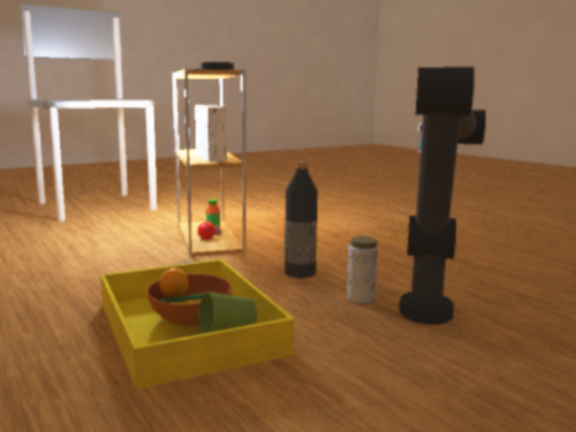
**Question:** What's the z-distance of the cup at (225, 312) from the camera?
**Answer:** ~3 ft

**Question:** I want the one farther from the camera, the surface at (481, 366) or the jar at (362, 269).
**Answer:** the jar at (362, 269)

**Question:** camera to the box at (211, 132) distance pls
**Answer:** ~5 ft

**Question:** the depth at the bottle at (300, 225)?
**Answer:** ~5 ft

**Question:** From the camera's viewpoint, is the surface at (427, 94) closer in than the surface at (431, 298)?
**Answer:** yes

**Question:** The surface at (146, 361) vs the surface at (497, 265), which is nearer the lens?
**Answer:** the surface at (146, 361)

